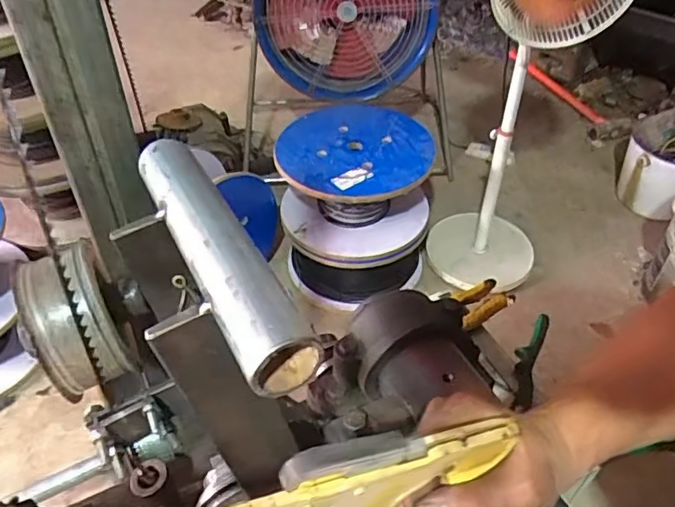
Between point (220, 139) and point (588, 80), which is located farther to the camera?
point (588, 80)

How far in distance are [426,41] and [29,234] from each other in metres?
1.345

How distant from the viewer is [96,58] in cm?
32.3

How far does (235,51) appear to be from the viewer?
2.597 meters

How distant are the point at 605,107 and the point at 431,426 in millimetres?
2363

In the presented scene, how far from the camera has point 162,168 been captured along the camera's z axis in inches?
12.49

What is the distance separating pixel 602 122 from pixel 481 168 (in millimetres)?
583

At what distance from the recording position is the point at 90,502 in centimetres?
54.1

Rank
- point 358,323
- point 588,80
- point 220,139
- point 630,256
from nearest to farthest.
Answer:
point 358,323
point 630,256
point 220,139
point 588,80

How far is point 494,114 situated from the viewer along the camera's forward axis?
215.9 cm

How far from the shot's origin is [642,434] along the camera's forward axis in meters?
0.376

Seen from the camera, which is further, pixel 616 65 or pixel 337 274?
pixel 616 65

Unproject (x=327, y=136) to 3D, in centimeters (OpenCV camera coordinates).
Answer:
(-2.6, -31.2, 149.1)

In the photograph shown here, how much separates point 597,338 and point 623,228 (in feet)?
1.709

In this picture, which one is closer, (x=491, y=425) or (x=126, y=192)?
(x=491, y=425)

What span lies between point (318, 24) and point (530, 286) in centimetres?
105.1

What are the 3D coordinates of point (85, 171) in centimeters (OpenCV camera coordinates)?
(-16.2, -5.3, 35.8)

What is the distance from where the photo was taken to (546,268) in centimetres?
167.4

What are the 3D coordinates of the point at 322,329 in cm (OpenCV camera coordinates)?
(-4.4, 21.6, 158.2)

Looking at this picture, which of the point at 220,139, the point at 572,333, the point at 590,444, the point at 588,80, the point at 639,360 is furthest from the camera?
the point at 588,80

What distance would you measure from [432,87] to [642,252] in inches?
40.29

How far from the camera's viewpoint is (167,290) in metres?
0.335

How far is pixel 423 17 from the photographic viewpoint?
1.743m
